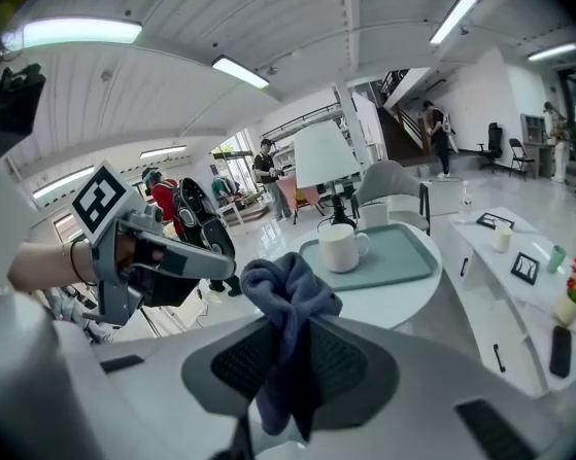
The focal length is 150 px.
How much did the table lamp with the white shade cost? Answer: I can't tell the lamp's price from a photo.
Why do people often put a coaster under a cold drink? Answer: A coaster catches the condensation so it doesn't leave a ring on the table.
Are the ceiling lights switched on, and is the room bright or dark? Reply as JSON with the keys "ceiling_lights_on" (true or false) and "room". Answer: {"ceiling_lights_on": true, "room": "bright"}
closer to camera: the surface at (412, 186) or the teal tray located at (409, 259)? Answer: the teal tray located at (409, 259)
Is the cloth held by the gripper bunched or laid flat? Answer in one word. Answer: Bunched
